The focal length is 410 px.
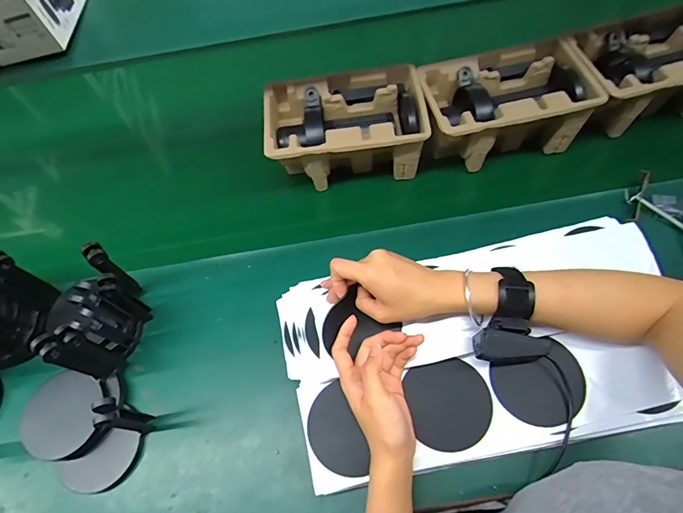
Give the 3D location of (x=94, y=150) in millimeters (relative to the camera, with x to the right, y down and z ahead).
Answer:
(-665, -286, 1094)

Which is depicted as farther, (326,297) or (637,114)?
(637,114)

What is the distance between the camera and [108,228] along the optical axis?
54.10 inches

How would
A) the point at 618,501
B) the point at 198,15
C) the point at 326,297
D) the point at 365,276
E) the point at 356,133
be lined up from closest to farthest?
the point at 618,501, the point at 365,276, the point at 326,297, the point at 356,133, the point at 198,15

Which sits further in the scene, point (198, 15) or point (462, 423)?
point (198, 15)

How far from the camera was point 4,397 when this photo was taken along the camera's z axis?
1.742 ft

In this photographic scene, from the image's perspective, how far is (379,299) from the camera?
417 millimetres

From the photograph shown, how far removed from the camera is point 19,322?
52.1 centimetres

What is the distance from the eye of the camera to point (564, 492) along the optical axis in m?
0.286

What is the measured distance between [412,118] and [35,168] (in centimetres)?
106.7

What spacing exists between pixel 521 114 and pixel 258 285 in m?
0.411

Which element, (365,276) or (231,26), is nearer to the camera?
(365,276)

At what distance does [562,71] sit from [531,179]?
0.178m

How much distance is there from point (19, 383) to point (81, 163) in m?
0.797

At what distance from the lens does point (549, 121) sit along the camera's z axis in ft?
1.803

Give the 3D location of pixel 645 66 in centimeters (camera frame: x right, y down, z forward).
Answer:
(41.6, -26.0, 55.6)

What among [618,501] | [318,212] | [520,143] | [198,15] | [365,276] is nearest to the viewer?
[618,501]

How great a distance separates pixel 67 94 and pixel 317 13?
833 mm

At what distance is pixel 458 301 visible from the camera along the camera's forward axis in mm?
413

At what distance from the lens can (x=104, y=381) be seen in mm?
500

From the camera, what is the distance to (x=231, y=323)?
545 mm

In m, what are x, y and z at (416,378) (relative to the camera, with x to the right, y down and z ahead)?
(0.082, 0.135, 0.449)

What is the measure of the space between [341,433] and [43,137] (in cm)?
104.8
